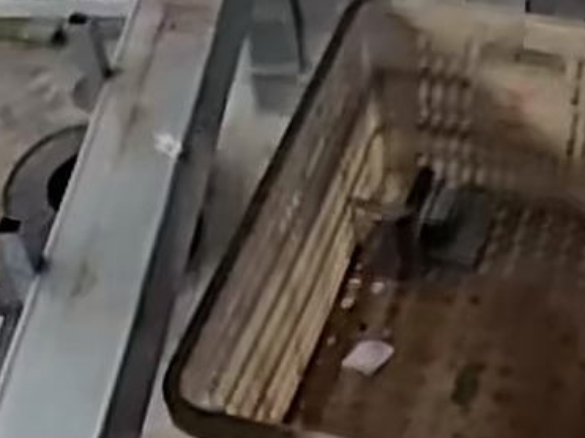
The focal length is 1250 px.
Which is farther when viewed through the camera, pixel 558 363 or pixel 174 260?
pixel 558 363

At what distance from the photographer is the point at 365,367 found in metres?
1.24

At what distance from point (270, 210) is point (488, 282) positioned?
32.4 cm

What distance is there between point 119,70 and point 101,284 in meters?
0.21

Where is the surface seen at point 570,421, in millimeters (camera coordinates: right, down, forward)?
(272, 199, 1208)

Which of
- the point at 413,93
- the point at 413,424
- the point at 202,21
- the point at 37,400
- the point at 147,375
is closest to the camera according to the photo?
the point at 37,400

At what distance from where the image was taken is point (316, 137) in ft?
3.77

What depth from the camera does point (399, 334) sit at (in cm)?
128.9

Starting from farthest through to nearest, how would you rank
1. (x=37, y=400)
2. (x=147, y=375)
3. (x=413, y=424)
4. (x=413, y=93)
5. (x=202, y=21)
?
(x=413, y=93), (x=413, y=424), (x=202, y=21), (x=147, y=375), (x=37, y=400)

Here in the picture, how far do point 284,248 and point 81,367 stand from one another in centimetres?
30.8

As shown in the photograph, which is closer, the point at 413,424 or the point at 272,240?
the point at 272,240

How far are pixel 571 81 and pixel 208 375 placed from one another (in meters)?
0.47

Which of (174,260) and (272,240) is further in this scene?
(272,240)

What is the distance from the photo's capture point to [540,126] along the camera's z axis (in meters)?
1.28

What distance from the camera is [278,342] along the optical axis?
114.8cm

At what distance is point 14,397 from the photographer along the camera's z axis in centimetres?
83.2

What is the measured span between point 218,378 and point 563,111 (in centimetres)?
46.3

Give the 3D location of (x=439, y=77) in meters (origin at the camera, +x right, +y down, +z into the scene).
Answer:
(0.150, -0.145, 1.279)

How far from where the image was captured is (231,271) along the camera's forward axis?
1042mm

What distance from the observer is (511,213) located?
4.491ft

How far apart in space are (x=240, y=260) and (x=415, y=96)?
1.209 ft

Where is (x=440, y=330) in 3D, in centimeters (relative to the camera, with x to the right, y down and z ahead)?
(15.1, 11.4, 127.8)

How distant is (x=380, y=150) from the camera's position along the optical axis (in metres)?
1.35
